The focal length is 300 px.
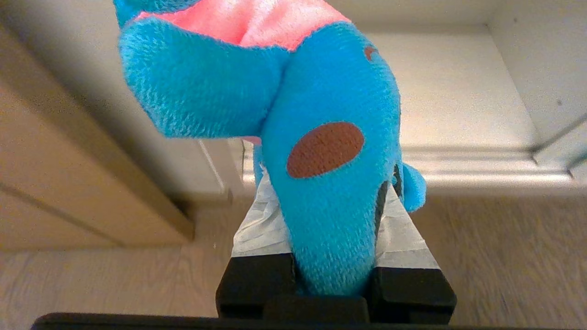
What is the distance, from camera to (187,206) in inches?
30.70

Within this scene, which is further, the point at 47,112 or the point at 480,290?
the point at 480,290

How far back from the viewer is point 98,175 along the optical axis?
0.39 meters

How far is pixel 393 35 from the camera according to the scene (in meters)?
0.99

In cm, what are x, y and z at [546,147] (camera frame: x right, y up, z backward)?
(64.5, 5.8, -74.6)

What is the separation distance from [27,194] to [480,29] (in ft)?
4.32

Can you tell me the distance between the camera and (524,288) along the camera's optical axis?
70.7 cm

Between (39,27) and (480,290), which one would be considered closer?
(39,27)

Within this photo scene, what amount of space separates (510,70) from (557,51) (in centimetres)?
17.4

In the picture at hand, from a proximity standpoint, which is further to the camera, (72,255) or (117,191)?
(72,255)

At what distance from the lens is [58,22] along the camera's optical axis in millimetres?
320

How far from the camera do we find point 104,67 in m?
0.38

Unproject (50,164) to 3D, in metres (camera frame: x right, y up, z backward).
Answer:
(-0.300, 0.007, -0.363)

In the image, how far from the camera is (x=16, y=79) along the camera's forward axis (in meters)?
0.26

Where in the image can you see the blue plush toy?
[321,151]

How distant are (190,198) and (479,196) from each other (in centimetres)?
78.1

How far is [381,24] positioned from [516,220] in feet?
2.42

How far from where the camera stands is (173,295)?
0.69m
